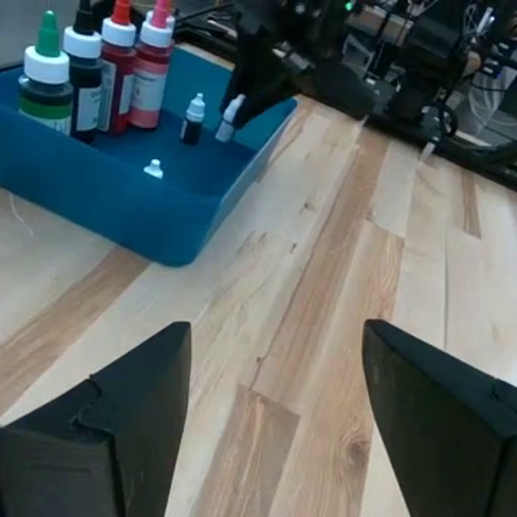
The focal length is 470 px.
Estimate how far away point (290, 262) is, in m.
0.382
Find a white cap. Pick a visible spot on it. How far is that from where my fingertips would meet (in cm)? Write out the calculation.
Where the fingertips would meet: at (281, 344), depth ≈ 11.0 cm
White cap: at (45, 69), depth ≈ 29.7 cm
Ahead = object depth - fingertip depth = 29.7 - 11.0 = 18.7 cm
Right of the fingertips ≈ -13.5 cm
Down from the fingertips ≈ -14.4 cm
Distance = √(ahead² + right² + down²) = √(18.7² + (-13.5)² + (-14.4)²) = 27.2 cm
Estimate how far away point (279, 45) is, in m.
0.395
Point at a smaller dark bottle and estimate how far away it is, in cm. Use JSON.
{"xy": [81, 36], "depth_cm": 34.5}
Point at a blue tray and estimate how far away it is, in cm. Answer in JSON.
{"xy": [160, 216], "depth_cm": 30.1}
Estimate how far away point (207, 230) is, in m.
0.307
